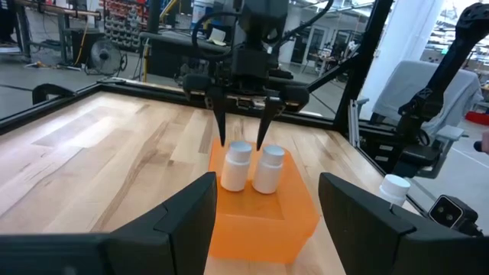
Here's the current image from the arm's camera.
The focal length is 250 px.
<question>Give me the side offset to the round cap at pixel <238, 155>, measured from the fingertips. Tell me briefly.</question>
<answer>Looks like 0.9 inches left.</answer>
<question>How far should I advance the hand so its fingertips are level with the round cap at pixel <238, 155>? Tell me briefly.</question>
<answer>About 9.5 inches.</answer>
<question>Quick check: the bottle at pixel <269, 166> or the orange basket at pixel <265, 222>, which is closer to the claw? Tell me briefly.</question>
<answer>The orange basket.</answer>
